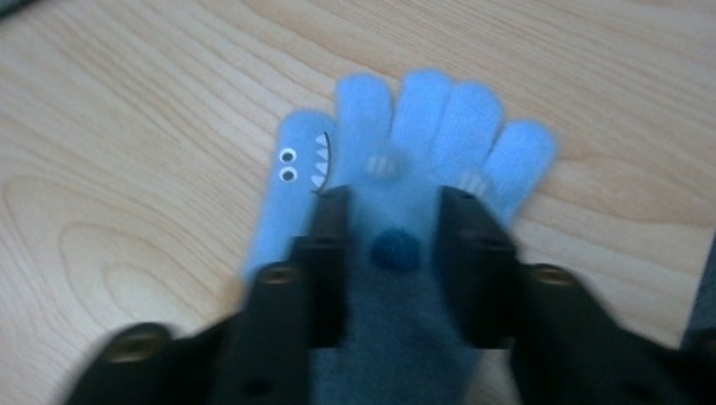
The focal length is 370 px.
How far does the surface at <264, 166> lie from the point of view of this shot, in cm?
12.7 cm
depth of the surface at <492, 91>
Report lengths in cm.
14.2 cm
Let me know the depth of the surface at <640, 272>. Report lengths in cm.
11.2 cm
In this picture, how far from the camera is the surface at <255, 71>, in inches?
5.8 in
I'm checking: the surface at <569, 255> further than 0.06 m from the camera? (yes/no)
Yes
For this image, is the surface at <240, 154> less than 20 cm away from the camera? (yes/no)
Yes
